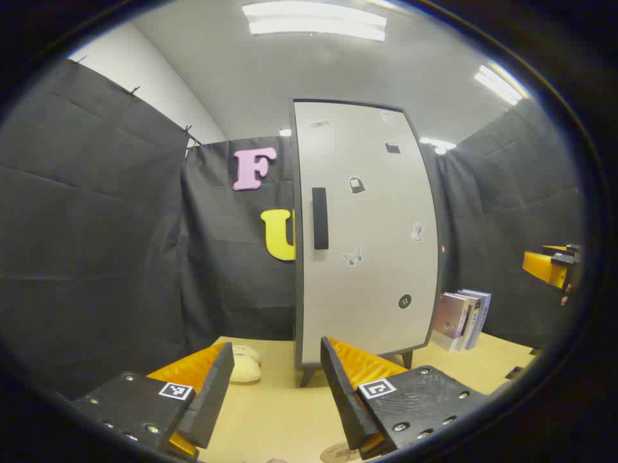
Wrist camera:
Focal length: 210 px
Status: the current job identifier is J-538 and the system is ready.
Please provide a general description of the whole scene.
A tall cabinet or refrigerator with a white door, a dark handle and several small stickers stands on a pale wooden-toned surface. Dark fabric hangs around the area, with a pink letter F and a yellow letter U to the left of the door and a few upright books to the right. Two black and orange gripper fingers extend into the foreground beneath a white ceiling with bright lights.
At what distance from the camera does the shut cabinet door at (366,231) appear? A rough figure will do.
44 centimeters
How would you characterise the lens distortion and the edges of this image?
The image shows strong wide-angle distortion, with curved lines and dark corners around the rounded view.
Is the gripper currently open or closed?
It is open.
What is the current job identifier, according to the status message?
The current job identifier is J-538.
